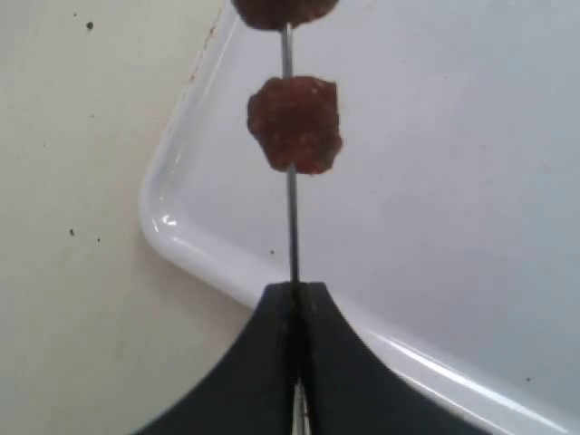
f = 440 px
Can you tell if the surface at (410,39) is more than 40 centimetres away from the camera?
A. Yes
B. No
B
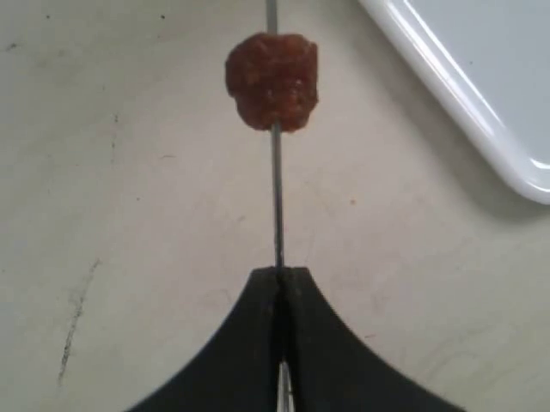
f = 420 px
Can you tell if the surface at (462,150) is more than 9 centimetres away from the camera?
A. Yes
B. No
A
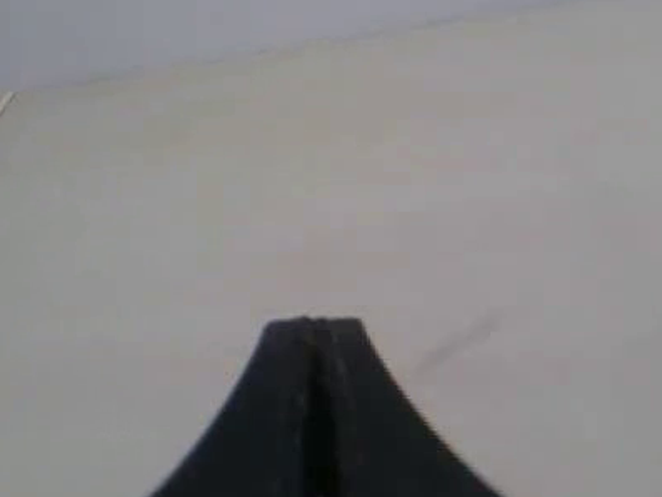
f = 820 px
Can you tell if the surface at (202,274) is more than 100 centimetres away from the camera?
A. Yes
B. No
B
